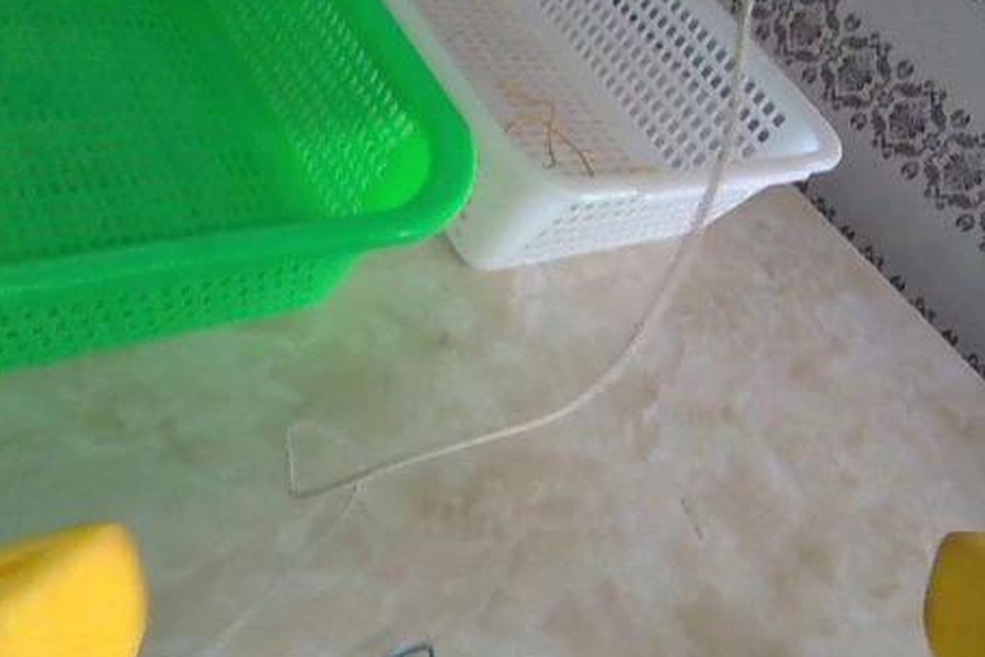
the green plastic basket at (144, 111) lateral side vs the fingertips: Left
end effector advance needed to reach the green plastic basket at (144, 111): 13.5 inches
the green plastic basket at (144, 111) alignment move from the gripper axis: Left 7.7 inches; down 1.8 inches
